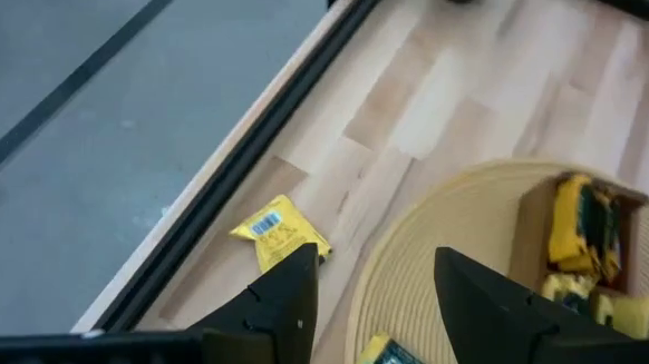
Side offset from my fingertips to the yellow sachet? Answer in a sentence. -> In the left-right direction, the yellow sachet is displaced from the claw by 7.3 centimetres left.
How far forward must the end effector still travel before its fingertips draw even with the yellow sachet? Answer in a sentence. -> The forward offset of the yellow sachet from the gripper's fingertips along the tool axis is 19.0 centimetres.
